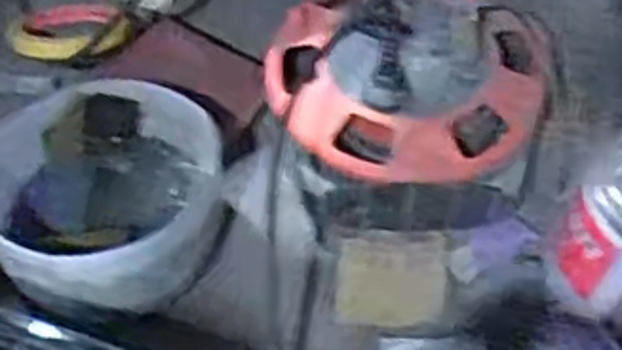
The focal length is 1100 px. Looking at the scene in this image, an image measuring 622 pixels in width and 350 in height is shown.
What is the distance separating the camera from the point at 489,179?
0.76 meters

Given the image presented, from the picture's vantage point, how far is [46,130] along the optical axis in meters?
0.76

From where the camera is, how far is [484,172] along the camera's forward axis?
2.457ft

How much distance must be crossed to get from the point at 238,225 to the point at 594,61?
32.6 centimetres

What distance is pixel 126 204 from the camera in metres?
0.78

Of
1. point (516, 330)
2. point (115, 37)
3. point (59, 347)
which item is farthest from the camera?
point (115, 37)

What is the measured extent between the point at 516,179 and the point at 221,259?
0.21 metres

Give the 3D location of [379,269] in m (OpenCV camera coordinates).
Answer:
(0.049, 0.067, 0.782)

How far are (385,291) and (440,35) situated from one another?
188 millimetres

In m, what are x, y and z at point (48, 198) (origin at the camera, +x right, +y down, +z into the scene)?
(-0.181, 0.016, 0.766)

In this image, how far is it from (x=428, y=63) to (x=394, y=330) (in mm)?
188

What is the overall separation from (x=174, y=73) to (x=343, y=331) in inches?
9.51

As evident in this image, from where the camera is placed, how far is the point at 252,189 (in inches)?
31.77

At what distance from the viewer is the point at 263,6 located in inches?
36.42

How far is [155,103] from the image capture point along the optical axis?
77.2 cm

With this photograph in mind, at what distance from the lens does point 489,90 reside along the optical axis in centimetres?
76.9

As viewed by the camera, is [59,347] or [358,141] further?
[358,141]

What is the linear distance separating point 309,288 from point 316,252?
0.03 meters

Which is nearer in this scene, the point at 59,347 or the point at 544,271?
the point at 59,347

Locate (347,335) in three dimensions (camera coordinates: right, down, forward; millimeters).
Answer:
(25, 110, 752)

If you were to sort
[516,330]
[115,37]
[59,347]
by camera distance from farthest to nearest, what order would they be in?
[115,37] > [516,330] > [59,347]

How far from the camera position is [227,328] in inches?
29.50
